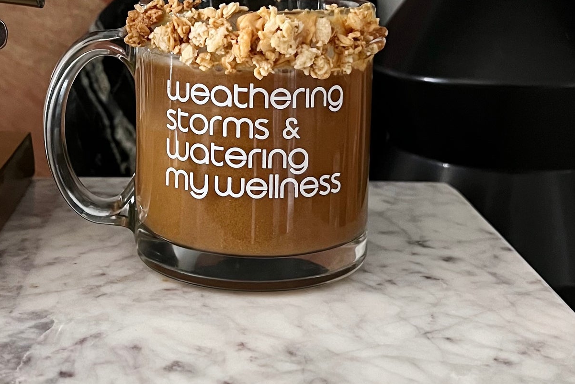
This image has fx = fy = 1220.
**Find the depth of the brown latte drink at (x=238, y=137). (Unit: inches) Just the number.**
15.5

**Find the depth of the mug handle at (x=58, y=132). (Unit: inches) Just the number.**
16.8

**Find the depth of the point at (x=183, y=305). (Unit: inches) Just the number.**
15.5

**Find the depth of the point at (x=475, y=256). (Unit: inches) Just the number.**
17.0

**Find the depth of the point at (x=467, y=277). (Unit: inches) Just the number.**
16.3

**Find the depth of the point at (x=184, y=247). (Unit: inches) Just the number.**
15.8

